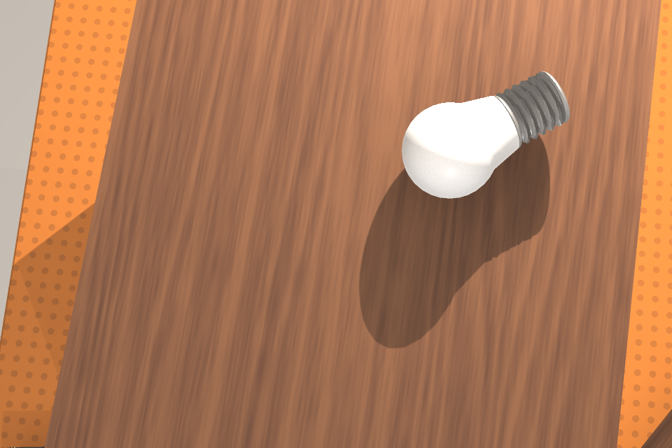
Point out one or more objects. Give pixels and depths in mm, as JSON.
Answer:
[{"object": "bulb", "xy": [479, 135], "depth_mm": 437}]

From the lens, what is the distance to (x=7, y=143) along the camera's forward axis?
151.4cm

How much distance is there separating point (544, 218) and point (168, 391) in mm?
184

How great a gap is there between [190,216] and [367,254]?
0.268ft

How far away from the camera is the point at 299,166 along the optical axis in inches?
18.69

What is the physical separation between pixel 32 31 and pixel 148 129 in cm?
115.6

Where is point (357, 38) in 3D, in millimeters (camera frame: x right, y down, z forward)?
(10, -87, 487)

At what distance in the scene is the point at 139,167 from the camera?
47.5 cm

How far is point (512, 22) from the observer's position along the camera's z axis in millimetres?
488

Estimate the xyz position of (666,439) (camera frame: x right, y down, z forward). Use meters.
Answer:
(0.225, 0.147, 0.710)

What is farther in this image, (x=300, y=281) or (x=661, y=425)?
(x=661, y=425)

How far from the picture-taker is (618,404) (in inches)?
17.85

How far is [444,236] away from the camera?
468mm

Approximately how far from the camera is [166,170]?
47.4 cm

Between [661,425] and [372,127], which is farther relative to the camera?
[661,425]

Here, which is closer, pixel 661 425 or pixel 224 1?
pixel 224 1

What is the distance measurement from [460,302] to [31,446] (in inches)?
16.56

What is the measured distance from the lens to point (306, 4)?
490 mm
